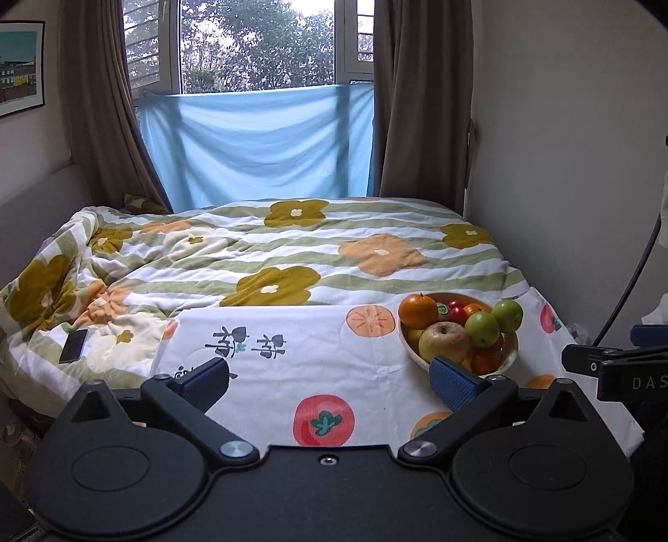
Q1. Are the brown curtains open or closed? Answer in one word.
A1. Open

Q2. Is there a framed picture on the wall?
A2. Yes, on the left wall.

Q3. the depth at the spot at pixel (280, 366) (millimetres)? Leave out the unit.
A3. 436

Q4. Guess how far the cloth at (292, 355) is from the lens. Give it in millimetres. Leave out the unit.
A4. 454

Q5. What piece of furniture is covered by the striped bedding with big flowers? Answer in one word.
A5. Bed

